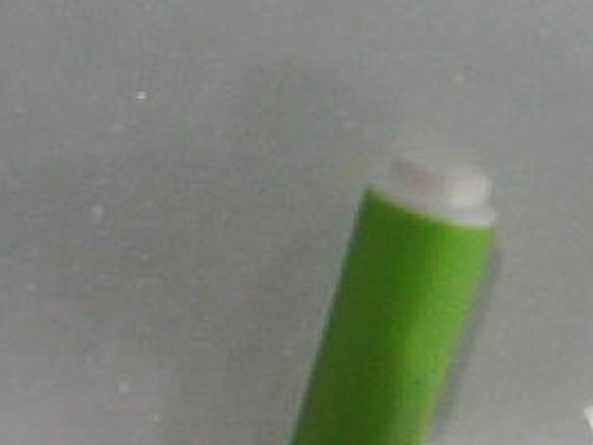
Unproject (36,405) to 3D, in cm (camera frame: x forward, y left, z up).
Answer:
(14.6, 3.5, -2.5)

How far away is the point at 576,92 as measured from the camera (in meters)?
0.14

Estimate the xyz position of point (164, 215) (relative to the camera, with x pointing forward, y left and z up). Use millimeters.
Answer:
(141, 17, 1)

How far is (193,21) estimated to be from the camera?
0.14 meters

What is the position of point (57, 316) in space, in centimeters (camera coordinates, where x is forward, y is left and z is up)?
(14.4, 3.2, -1.2)

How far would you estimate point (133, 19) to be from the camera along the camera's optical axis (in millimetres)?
137

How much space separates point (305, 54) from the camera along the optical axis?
5.41 inches

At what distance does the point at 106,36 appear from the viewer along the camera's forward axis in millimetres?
138

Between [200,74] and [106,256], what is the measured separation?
0.03 m

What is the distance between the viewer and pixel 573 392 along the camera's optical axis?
14.4cm

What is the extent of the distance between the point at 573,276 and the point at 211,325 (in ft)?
0.15

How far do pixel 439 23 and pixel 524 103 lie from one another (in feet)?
0.05

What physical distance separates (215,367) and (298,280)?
1.6 cm

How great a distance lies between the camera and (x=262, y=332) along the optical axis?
144 mm

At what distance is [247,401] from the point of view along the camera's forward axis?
0.14 meters

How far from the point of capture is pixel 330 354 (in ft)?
0.45

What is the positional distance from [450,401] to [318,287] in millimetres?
23

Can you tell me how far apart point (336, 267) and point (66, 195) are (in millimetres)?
36
